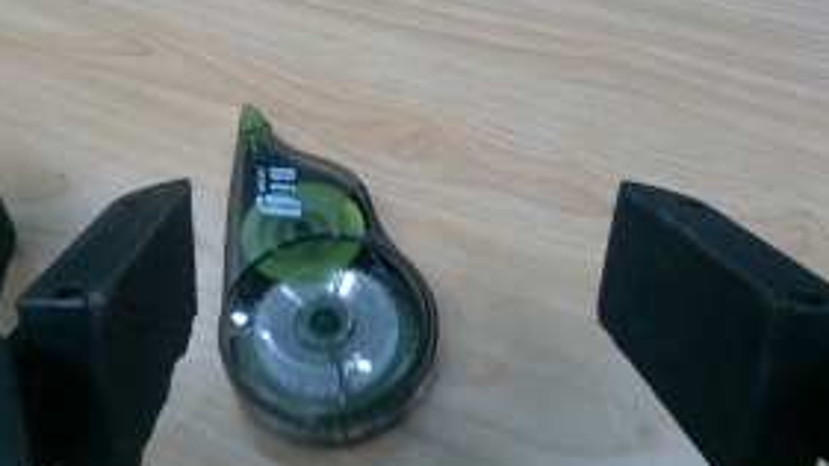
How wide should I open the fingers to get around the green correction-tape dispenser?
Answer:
~0.048 meters
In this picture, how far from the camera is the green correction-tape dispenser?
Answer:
~0.145 meters
